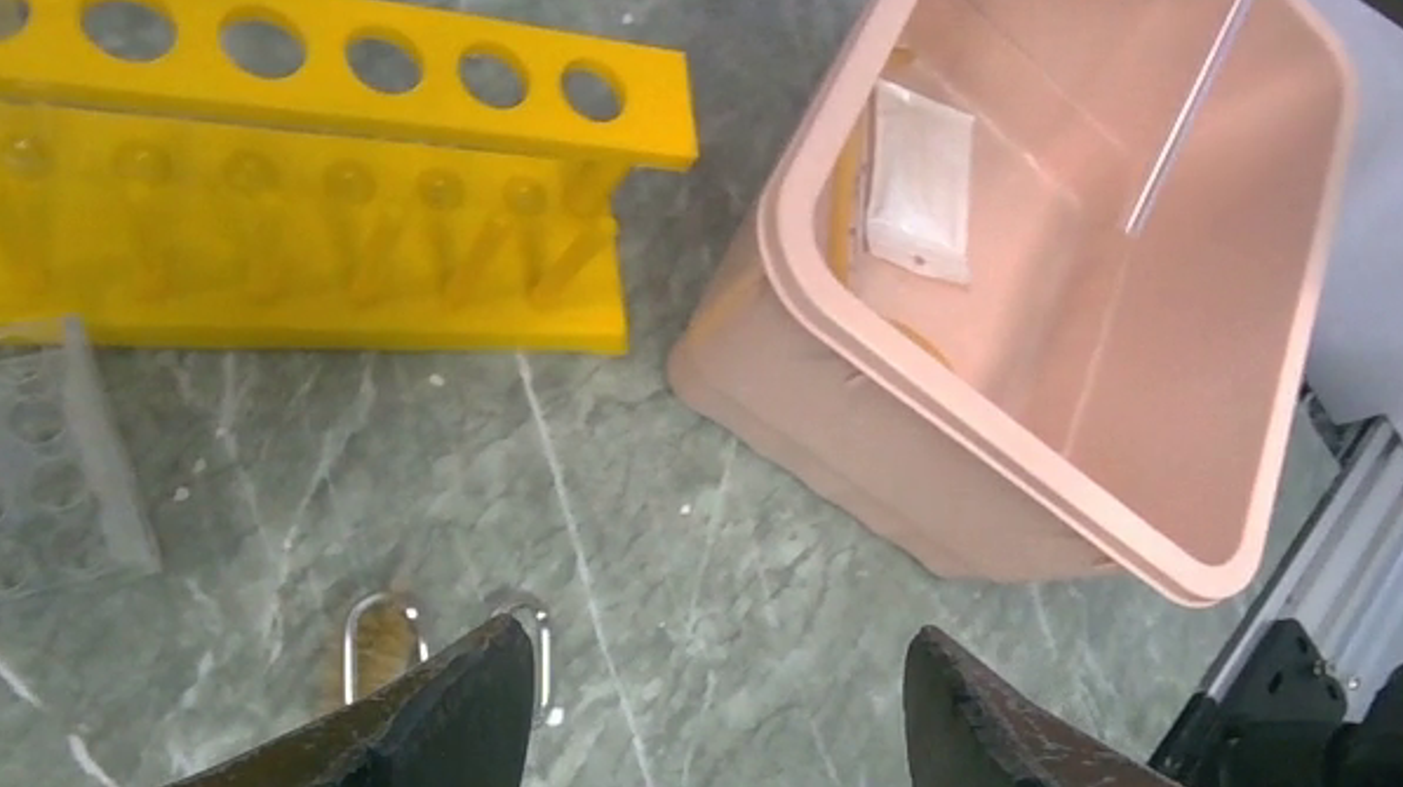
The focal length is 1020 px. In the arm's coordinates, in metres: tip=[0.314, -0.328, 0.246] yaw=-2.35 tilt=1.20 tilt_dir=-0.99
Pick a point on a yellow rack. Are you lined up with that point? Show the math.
Yellow rack: at (217, 160)
Going straight down, the gripper lands at: (418, 722)
Gap right in the image ≈ -0.087 m
Gap up in the image ≈ 0.180 m
Image right, in the arm's axes = (cos(yaw), sin(yaw)) = (cos(-2.35), sin(-2.35)) = (-0.703, -0.711)
Image up, in the arm's axes = (-sin(yaw), cos(yaw)) = (0.711, -0.703)
Move = gap right × image right + gap up × image up = -0.087 × (-0.703, -0.711) + 0.180 × (0.711, -0.703) = (0.189, -0.065) m
Goal = tip + move = (0.314, -0.328) + (0.189, -0.065) = (0.503, -0.393) m
Distance to move = √(0.189² + (-0.065)²) = 0.200 m
Lined up (within 0.02 m)? 0.200 ≥ 0.02, so no
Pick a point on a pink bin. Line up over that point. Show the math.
Pink bin: at (1110, 395)
Going straight down, the gripper lands at: (418, 722)
Gap right in the image ≈ 0.274 m
Gap up in the image ≈ 0.151 m
Image right, in the arm's axes = (cos(yaw), sin(yaw)) = (cos(-2.35), sin(-2.35)) = (-0.703, -0.711)
Image up, in the arm's axes = (-sin(yaw), cos(yaw)) = (0.711, -0.703)
Move = gap right × image right + gap up × image up = 0.274 × (-0.703, -0.711) + 0.151 × (0.711, -0.703) = (-0.085, -0.301) m
Goal = tip + move = (0.314, -0.328) + (-0.085, -0.301) = (0.229, -0.629) m
Distance to move = √((-0.085)² + (-0.301)²) = 0.313 m
Lined up already (within 0.02 m)? 0.313 ≥ 0.02, so no
